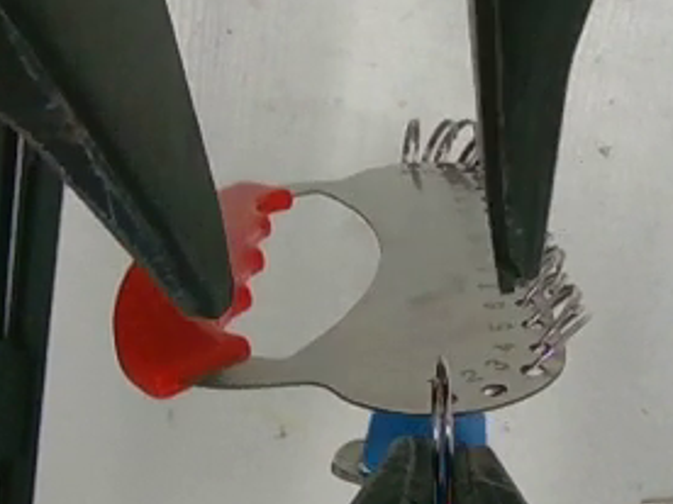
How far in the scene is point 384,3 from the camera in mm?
403

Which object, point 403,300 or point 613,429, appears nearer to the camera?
point 403,300

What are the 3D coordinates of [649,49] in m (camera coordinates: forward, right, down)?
(0.398, 0.131, -0.085)

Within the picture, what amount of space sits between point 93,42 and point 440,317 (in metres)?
0.079

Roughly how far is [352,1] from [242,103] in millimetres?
62

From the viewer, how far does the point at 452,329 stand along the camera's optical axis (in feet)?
0.532

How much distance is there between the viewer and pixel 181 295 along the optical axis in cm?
13.0

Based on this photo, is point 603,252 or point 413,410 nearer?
point 413,410

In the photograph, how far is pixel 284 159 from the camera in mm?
418

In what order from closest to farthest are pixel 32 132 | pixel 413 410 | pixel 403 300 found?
pixel 32 132
pixel 413 410
pixel 403 300

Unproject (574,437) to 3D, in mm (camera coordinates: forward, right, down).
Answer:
(430, 110, 86)

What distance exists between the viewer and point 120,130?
11.2 centimetres

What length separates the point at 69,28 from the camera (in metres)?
0.104

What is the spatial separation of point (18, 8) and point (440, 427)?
0.266ft

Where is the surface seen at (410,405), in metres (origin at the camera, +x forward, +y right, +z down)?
(0.150, 0.012, 0.024)

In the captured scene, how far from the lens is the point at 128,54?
0.394 feet

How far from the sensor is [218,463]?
0.445m

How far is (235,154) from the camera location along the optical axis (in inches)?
16.50

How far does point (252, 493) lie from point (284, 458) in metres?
0.023

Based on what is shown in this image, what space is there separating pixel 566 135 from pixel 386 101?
0.078 metres

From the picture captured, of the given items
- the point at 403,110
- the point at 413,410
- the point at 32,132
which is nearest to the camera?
the point at 32,132

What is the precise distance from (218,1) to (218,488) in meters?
0.214

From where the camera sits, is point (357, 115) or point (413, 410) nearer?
point (413, 410)
